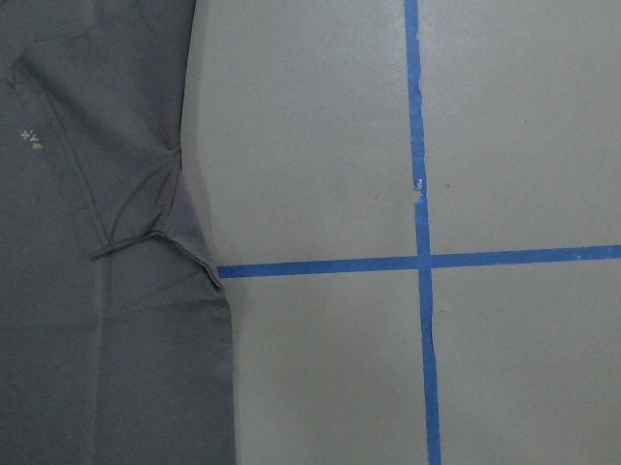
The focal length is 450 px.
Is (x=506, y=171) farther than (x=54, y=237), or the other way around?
(x=54, y=237)

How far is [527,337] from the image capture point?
1.104 feet

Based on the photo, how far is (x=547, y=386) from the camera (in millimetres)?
335

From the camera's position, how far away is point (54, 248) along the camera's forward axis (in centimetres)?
36.5

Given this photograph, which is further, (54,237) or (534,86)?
(54,237)

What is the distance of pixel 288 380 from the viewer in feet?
1.148

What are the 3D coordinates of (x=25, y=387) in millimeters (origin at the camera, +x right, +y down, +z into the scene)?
(-234, 129, 366)

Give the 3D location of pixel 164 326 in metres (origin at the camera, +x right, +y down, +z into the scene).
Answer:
(-0.117, 0.076, 0.356)

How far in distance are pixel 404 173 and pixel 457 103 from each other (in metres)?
0.067

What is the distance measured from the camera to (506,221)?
1.112 ft

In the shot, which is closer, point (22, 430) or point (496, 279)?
point (496, 279)

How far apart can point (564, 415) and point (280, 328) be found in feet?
0.727

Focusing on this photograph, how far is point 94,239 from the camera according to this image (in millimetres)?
360

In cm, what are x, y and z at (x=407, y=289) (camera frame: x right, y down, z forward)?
(7.3, 4.5, 34.4)

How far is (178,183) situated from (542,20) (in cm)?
30.6

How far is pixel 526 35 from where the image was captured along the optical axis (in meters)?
0.340

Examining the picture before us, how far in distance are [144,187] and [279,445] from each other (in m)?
0.229

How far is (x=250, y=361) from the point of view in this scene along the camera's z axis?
13.88 inches

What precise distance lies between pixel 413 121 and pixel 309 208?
0.105m

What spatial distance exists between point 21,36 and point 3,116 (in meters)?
0.069

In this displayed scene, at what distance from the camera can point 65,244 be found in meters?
0.364
